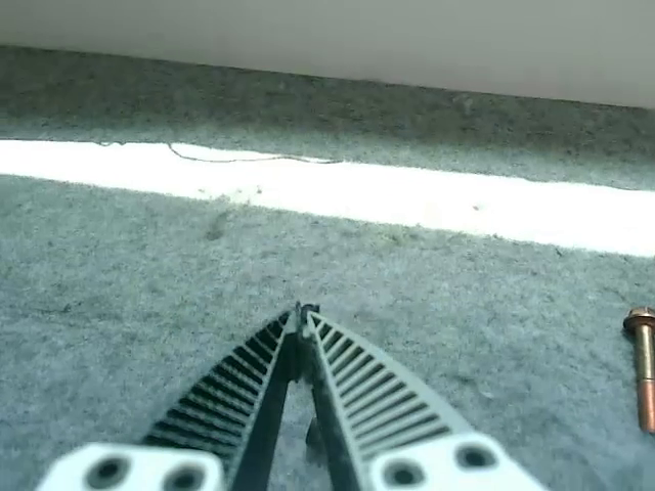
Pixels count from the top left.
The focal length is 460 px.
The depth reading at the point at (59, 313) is 252 millimeters.
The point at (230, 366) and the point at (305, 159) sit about 277 millimeters from each other.
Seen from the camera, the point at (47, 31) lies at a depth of 436 millimeters.
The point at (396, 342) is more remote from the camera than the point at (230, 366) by 153 millimeters.
